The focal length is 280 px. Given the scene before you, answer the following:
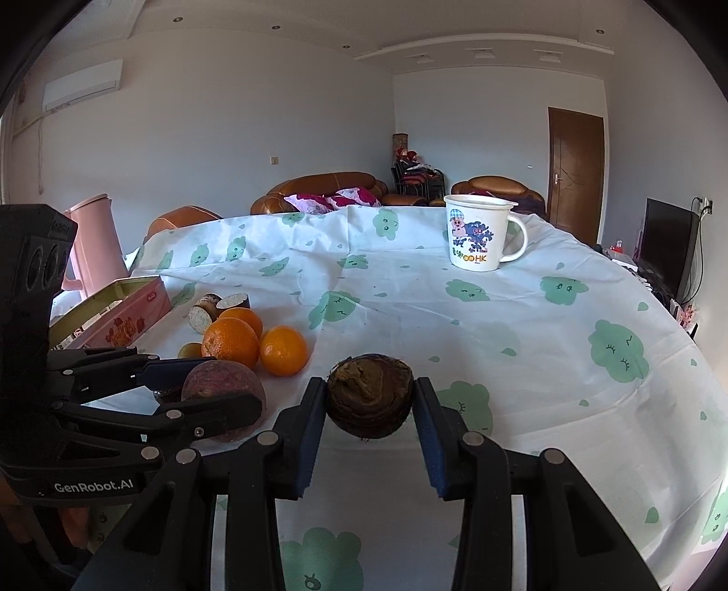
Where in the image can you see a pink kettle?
(93, 246)

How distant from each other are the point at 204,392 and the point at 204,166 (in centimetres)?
283.8

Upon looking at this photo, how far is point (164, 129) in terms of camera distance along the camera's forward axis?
1.581 meters

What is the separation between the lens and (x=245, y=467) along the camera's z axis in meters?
0.063

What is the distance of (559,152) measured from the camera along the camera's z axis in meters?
2.805

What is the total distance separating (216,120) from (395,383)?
3.070 m

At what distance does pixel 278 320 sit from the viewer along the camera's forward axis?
0.268 meters

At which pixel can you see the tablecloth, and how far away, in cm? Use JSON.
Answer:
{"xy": [546, 364], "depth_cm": 18.4}

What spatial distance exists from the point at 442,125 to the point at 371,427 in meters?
4.858

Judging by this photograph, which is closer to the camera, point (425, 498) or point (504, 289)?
point (425, 498)

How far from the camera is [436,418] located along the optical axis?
88 mm

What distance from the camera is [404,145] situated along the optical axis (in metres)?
4.193

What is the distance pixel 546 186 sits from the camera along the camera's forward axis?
3165mm

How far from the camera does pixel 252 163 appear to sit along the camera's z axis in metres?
2.476

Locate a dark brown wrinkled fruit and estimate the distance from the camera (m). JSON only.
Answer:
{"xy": [370, 396], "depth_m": 0.104}

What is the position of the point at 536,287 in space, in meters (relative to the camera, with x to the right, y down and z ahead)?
(0.195, -0.030, 0.279)

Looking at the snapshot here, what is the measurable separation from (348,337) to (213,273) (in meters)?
0.308

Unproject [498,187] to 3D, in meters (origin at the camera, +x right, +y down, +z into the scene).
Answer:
(1.796, -1.727, 3.234)

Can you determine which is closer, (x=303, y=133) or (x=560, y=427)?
(x=560, y=427)

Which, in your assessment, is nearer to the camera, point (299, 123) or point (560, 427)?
point (560, 427)
